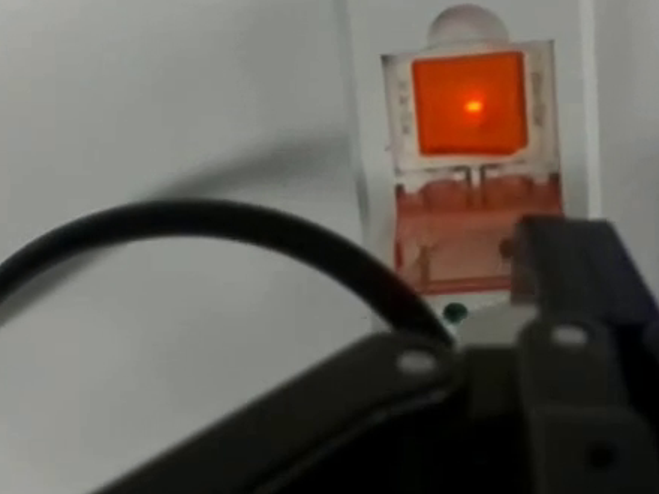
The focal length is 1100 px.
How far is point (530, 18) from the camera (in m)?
0.20
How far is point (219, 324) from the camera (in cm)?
27.5
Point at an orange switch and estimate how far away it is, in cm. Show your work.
Pixel: (471, 102)
Endpoints: (414, 110), (526, 103)
Apparent size = √((526 - 414)² + (110 - 103)²) = 112 px
Actual size ≈ 2.2 cm
Distance = focal length × actual size / apparent size = 1100 × 2.2 / 112 = 21.6 cm
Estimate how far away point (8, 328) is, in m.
0.28
